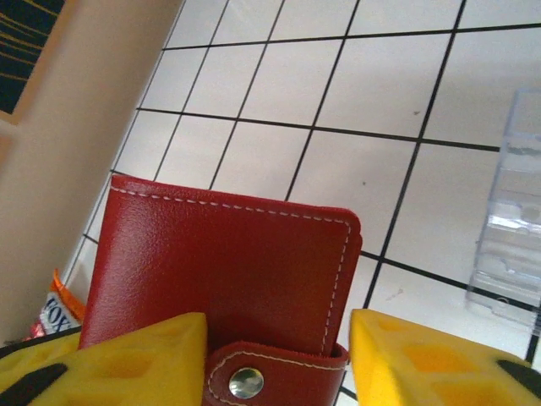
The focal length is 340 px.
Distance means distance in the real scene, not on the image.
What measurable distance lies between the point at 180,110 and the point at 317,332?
0.404 metres

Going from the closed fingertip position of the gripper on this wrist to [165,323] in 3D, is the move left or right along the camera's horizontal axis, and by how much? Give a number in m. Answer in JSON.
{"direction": "left", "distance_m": 0.028}

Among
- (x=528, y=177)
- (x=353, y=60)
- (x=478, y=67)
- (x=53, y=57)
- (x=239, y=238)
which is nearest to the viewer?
(x=239, y=238)

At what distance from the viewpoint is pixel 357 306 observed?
0.255 m

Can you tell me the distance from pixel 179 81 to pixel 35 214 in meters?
0.288

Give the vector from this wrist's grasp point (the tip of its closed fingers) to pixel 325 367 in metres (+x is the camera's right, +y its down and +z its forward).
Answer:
(0.013, 0.011, 0.001)

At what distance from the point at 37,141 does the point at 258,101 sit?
336mm

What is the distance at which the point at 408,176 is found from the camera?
10.34 inches

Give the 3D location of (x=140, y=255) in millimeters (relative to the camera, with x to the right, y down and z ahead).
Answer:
(-33, 12, 86)

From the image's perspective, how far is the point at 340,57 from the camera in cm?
32.8

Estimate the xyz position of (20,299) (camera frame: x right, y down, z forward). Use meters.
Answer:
(-0.374, 0.140, 0.495)

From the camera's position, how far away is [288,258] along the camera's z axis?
8.7 cm

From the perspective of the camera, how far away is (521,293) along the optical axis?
0.206m

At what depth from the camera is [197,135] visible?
0.406 meters

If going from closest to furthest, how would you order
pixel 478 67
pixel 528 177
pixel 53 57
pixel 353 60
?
1. pixel 528 177
2. pixel 478 67
3. pixel 353 60
4. pixel 53 57

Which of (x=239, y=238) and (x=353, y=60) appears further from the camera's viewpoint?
(x=353, y=60)

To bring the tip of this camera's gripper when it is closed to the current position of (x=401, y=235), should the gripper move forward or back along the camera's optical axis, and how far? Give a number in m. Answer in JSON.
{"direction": "forward", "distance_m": 0.160}

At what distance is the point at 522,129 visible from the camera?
0.231 m

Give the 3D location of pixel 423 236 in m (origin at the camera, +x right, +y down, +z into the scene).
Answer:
(0.113, 0.022, 0.244)

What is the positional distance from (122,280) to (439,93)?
0.275 m

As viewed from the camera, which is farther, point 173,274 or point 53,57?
point 53,57

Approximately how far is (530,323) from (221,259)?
8.37 inches

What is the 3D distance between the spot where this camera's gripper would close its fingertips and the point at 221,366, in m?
0.018

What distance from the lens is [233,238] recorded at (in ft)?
0.281

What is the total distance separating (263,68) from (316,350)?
349 mm

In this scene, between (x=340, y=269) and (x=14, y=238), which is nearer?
(x=340, y=269)

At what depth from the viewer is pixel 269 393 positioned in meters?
0.091
